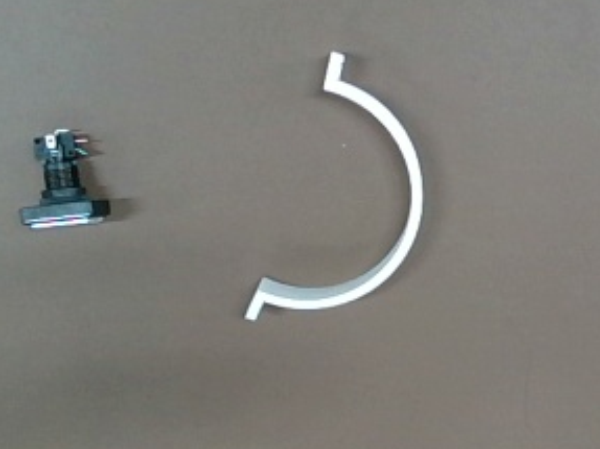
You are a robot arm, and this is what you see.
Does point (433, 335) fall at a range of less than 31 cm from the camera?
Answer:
no
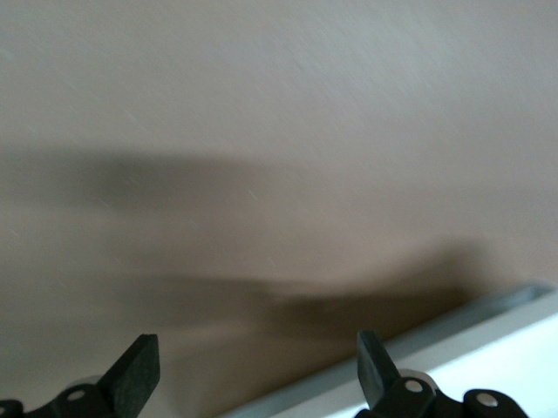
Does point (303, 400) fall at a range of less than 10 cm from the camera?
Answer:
no
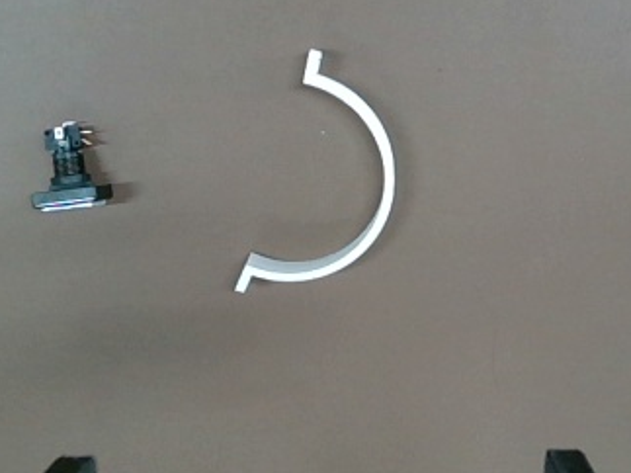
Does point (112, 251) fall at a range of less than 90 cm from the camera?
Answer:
yes
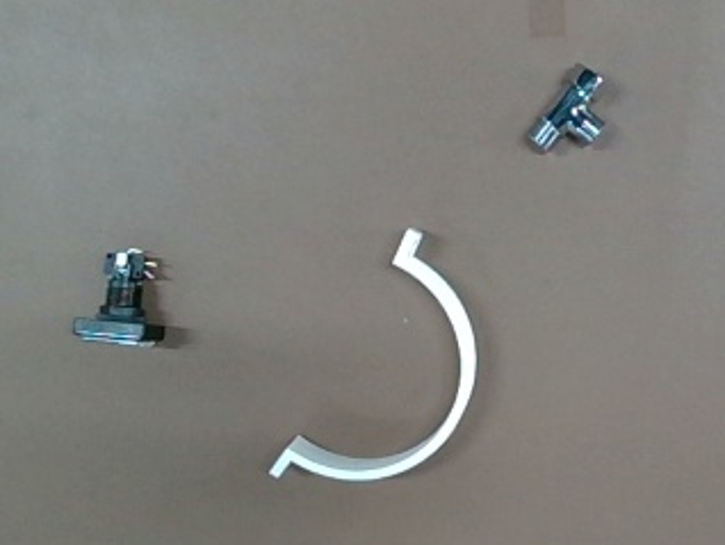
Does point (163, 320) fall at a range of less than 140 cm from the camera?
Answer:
yes
